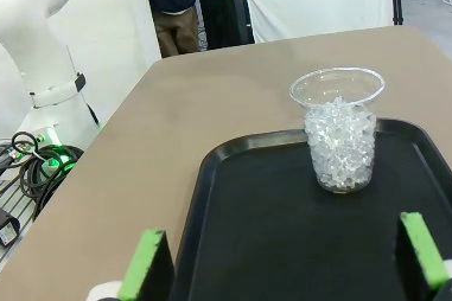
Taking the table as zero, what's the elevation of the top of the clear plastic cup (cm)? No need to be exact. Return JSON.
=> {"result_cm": 11}
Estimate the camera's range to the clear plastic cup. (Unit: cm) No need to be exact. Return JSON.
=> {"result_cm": 38}
